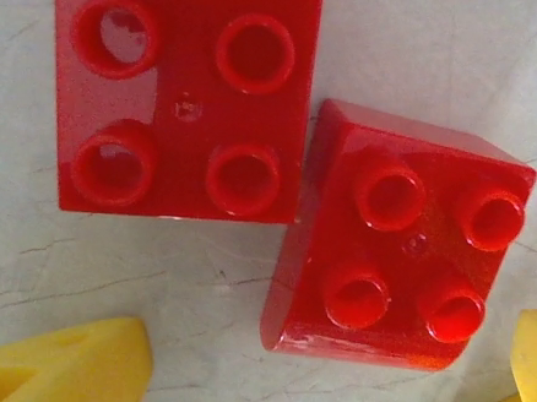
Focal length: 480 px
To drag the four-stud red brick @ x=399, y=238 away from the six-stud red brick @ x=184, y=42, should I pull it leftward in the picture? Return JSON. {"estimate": "no"}
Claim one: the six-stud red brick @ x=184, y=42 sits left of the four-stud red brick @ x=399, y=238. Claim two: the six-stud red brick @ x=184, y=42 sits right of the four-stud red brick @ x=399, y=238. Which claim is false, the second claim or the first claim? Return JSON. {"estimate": "the second claim"}
